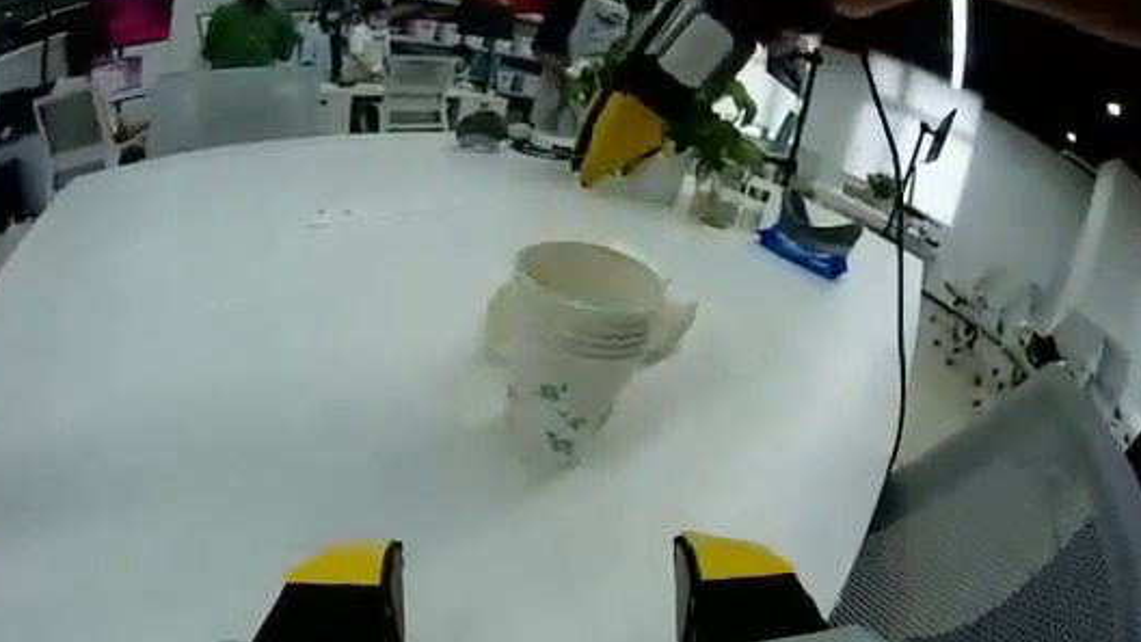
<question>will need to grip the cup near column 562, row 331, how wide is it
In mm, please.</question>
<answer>Best guess: 61mm.</answer>
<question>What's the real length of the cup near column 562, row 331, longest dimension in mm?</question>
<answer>Approximately 118mm.</answer>
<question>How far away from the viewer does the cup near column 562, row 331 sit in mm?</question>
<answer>The camera is 194mm from the cup near column 562, row 331.</answer>
